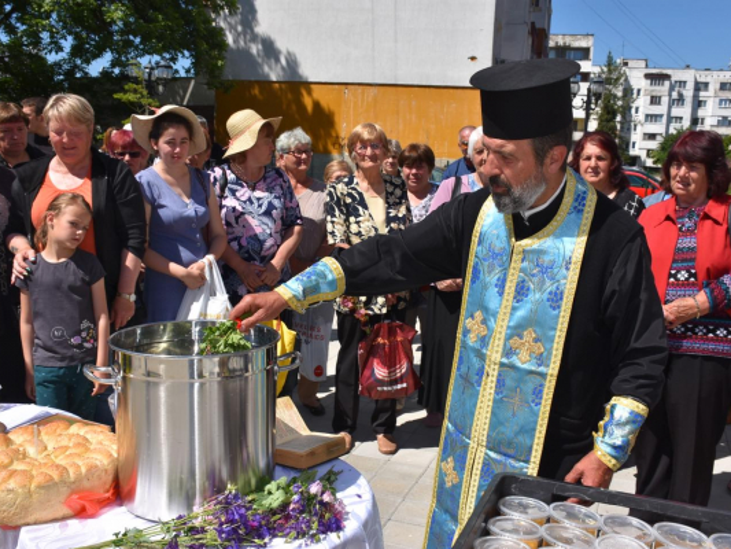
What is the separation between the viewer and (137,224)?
3826 mm

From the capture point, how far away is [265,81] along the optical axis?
2138 cm

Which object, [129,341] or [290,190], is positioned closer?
[129,341]

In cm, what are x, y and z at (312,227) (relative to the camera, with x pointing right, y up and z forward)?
(-41, 36, 531)

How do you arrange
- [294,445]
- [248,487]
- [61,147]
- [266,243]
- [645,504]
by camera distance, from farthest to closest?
1. [266,243]
2. [61,147]
3. [294,445]
4. [248,487]
5. [645,504]

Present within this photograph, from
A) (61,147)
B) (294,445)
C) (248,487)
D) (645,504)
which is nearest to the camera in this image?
(645,504)

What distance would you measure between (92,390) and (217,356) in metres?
2.19

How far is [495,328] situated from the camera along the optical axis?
7.60ft

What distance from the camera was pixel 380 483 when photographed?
14.2 ft

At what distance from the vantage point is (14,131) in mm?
4675

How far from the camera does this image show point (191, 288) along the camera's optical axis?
4.12 meters

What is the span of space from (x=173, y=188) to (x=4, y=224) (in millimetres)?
940

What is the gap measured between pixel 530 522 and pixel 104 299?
270cm

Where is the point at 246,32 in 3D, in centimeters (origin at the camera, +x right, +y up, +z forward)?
(-370, 751, 2140)

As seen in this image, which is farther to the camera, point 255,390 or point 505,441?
point 505,441

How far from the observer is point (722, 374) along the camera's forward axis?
10.9 feet

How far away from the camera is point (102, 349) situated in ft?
11.2

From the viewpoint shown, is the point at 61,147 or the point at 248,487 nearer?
the point at 248,487

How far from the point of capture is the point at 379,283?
2.56 meters

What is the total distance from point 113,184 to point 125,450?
2.34 m

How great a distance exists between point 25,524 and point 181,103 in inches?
873

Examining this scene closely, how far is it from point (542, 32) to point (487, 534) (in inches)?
1364

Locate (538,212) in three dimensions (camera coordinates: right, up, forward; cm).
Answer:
(58, 21, 233)
